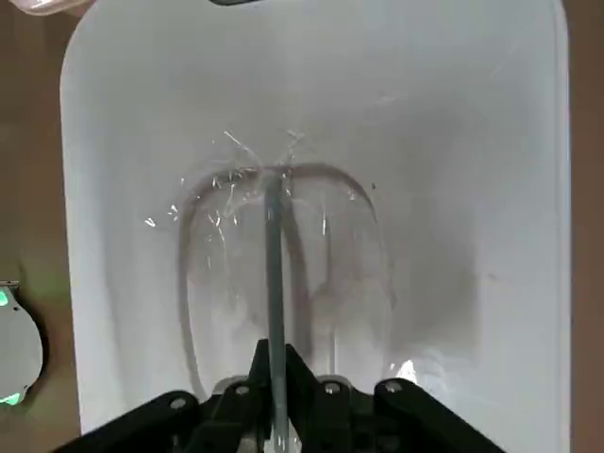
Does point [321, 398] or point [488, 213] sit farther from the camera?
point [488, 213]
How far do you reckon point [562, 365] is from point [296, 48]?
19.3 cm
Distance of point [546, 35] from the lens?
15.5 cm
